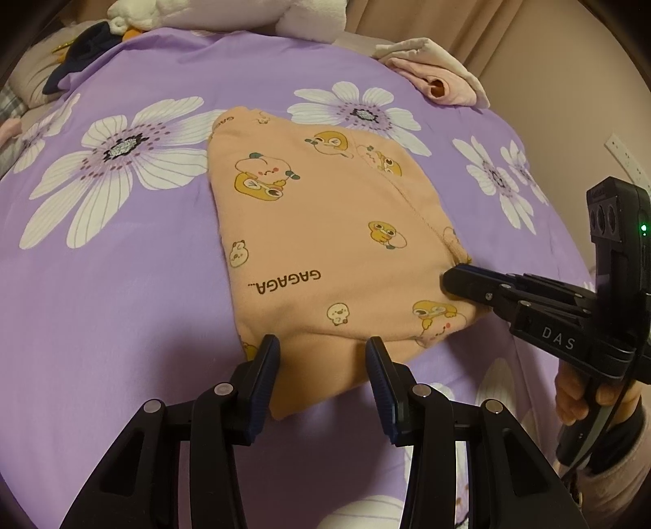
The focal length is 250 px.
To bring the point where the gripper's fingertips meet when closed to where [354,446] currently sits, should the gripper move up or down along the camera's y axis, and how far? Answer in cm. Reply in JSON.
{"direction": "down", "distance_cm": 5.3}

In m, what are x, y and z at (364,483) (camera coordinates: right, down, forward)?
(0.022, 0.109, 0.099)

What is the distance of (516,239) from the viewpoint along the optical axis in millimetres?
283

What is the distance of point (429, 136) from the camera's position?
36.4 centimetres

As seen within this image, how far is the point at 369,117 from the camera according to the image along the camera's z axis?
329mm

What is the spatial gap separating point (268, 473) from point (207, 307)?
0.093 meters

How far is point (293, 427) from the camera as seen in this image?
10.7 cm

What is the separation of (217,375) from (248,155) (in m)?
0.147

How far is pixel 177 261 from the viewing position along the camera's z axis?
0.441 feet

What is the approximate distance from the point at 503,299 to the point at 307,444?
5.39 inches

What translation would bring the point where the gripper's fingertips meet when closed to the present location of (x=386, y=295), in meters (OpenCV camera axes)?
(0.036, -0.025, 0.009)

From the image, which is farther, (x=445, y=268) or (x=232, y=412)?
(x=445, y=268)

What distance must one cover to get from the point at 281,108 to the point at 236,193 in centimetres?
21.9

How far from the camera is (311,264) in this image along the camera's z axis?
0.131m

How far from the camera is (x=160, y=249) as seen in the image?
135 millimetres

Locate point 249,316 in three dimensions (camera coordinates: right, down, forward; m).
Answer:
(-0.036, 0.018, 0.116)

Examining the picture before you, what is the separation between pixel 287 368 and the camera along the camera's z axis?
112mm

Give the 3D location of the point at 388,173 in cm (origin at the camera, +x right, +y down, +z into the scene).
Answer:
(5.6, -9.2, 20.0)

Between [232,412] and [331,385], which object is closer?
[232,412]

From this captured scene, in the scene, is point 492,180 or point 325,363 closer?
point 325,363

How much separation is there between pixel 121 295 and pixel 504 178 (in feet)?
2.094

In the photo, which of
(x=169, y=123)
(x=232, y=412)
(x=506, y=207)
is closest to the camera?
(x=232, y=412)

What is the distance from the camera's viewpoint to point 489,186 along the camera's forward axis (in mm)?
340

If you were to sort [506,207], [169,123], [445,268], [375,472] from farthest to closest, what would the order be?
[506,207]
[169,123]
[445,268]
[375,472]

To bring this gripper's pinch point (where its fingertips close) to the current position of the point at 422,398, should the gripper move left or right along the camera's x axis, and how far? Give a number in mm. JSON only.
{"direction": "right", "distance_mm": 33}

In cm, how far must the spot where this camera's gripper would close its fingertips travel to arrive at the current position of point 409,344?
4.8

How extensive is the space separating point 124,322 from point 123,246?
0.183ft
